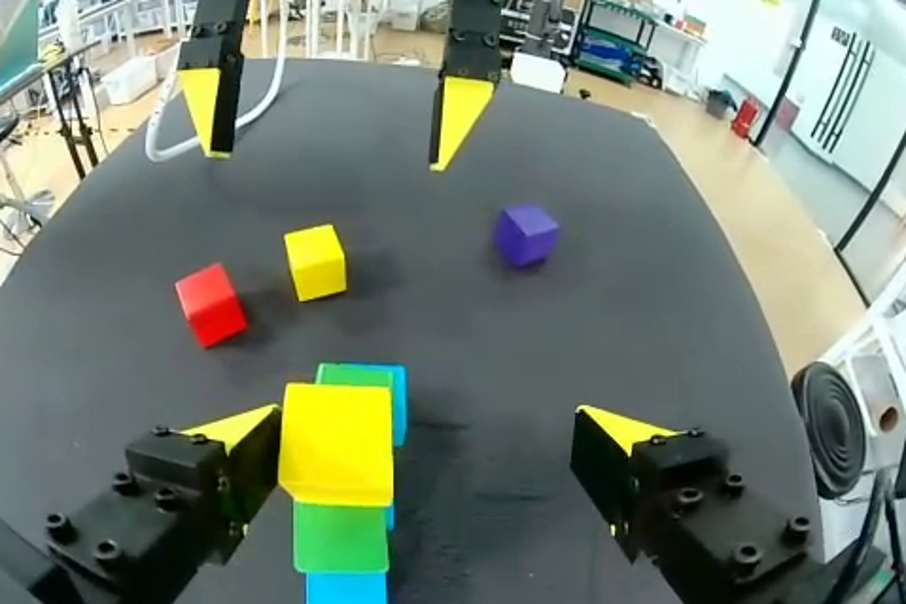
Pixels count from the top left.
Question: Estimate the width of the yellow cube at [314, 252]: is it above 5 centimetres? (yes/no)
Answer: no

Question: If the robot picked up the purple cube at [526, 237], would it need to carry it left or right to reach the blue cube at [337, 597]?
Answer: left

Question: If a person carried the blue cube at [337, 597] to the red cube at [214, 315], would they be moving it farther from the camera or closer to the camera?
Answer: farther

Question: Given that the purple cube at [526, 237] won't move, must the red cube at [214, 315] go left or right to reach it?
Answer: right

Question: The placed green cube at [337, 540] is the target. Which way does the purple cube at [526, 237] have to move in the image to reach it, right or left?
Answer: left

Question: Is the placed green cube at [337, 540] a place that the yellow cube at [314, 252] reaches by moving closer to the camera or farther from the camera?
Answer: closer

Question: Tell me whether the purple cube at [526, 237] has to head closer to the camera or farther from the camera to reach the placed green cube at [337, 540].
Answer: closer

Question: In image coordinates, is the purple cube at [526, 237] located right or left of the yellow cube at [314, 252]?
Answer: right

